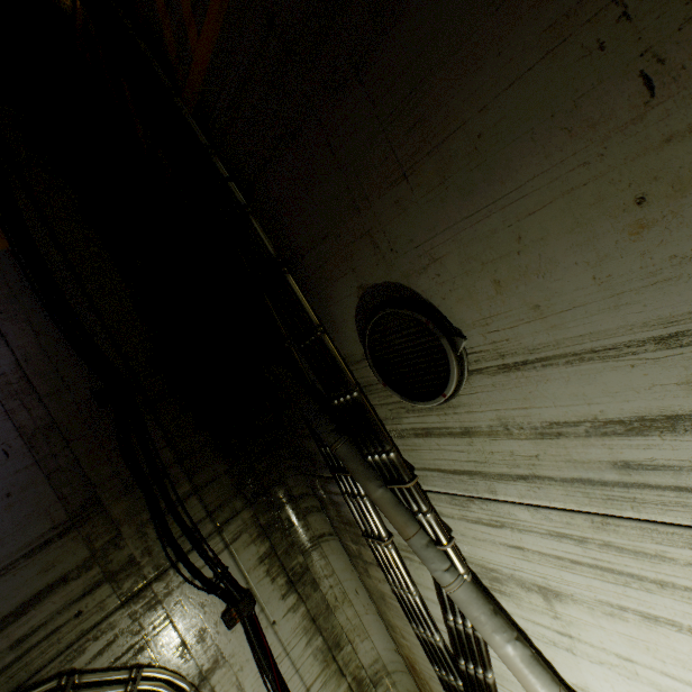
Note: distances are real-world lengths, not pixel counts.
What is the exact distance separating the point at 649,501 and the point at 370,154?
2438 millimetres

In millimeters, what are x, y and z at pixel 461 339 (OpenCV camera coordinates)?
(706, -38, 2201)

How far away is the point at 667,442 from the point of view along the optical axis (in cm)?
169

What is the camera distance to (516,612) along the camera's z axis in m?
2.97

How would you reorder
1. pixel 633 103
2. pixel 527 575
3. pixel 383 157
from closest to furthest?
pixel 633 103 < pixel 383 157 < pixel 527 575

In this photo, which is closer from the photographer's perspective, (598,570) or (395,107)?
(395,107)

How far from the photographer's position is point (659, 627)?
2120 mm

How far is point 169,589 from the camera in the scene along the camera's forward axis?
13.3ft

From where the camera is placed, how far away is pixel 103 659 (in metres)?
3.62

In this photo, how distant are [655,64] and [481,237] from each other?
0.85 m

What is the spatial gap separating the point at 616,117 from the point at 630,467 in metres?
1.64

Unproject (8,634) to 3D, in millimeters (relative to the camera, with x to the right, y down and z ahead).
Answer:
(-3069, 2620, 3288)

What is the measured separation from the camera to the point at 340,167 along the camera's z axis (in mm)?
2348

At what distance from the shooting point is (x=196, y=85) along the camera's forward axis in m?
3.04

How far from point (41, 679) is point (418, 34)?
5.80 meters

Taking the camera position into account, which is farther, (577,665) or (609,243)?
(577,665)

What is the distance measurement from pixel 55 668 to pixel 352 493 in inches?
126

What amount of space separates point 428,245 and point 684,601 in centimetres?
240

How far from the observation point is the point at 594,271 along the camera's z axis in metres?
1.61

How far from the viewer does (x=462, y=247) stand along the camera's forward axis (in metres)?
2.00

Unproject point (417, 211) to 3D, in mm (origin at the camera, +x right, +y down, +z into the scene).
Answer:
(418, -785, 2096)

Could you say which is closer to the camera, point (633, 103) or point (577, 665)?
point (633, 103)

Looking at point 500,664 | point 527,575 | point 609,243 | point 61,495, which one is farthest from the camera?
point 61,495
